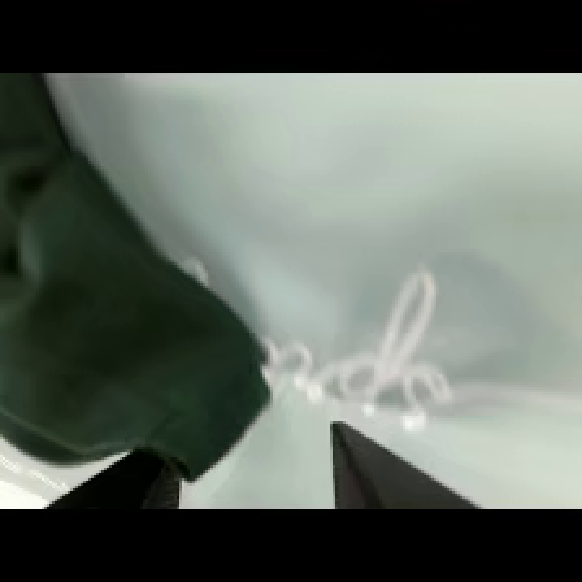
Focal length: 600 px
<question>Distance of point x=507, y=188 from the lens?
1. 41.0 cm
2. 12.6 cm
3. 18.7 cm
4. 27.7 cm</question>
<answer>2</answer>
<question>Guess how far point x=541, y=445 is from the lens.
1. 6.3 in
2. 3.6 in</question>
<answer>1</answer>
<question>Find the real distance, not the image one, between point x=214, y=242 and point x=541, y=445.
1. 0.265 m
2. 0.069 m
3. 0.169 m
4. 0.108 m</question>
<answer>4</answer>
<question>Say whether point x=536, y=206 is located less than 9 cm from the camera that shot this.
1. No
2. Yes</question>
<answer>1</answer>
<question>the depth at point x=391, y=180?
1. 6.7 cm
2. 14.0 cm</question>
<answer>2</answer>
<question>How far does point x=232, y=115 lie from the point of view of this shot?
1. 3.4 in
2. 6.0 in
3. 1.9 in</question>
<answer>2</answer>
